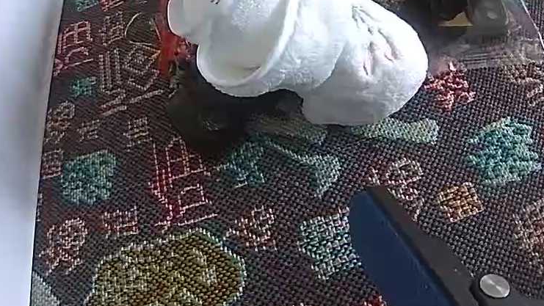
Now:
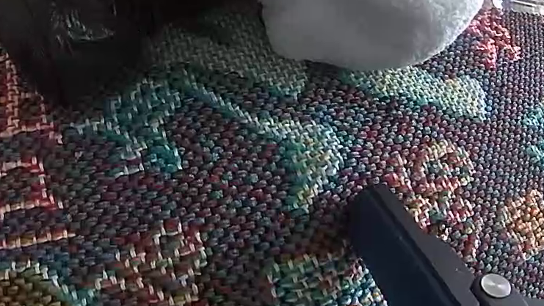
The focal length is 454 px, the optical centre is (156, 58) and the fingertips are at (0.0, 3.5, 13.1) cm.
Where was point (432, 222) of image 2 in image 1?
[393, 202]
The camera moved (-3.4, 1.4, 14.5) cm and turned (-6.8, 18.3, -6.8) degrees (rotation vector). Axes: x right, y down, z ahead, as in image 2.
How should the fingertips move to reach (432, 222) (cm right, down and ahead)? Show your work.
Same point in image 1: (393, 202)
Lens distortion: noticeable, but triangulation still works here
With the camera's turn undone = (393, 202) rotated by (6.8, -18.3, 6.8) degrees = (213, 149)
Parallax in x = 213 − 432 = -219 px
Pixels from centre = 213 − 156 = 57 px
Depth = (focal length × move right − pixels from centre × move ahead) ÷ parallax = (454 × (-3.4) − 57 × 14.5) ÷ (-219) = (-1543.6 − 826.5) ÷ (-219) = -2370.1 ÷ (-219) = 10.8 cm
Right of the camera ≈ 8.0 cm
Down from the camera ≈ 4.8 cm
Offset = (right, down, depth) − fingertips = (8.0, 4.8, 10.8) − (0.0, 3.5, 13.1) = (8.0, 1.3, -2.3) cm
Between the fingers? no
